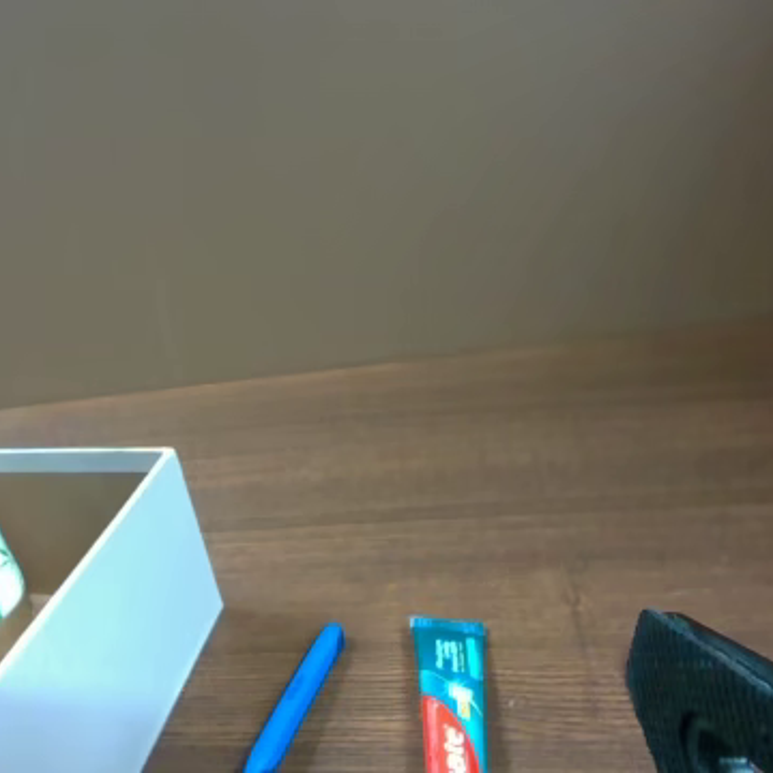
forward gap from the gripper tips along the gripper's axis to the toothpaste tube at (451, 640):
6.6 in
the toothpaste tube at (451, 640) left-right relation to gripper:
right
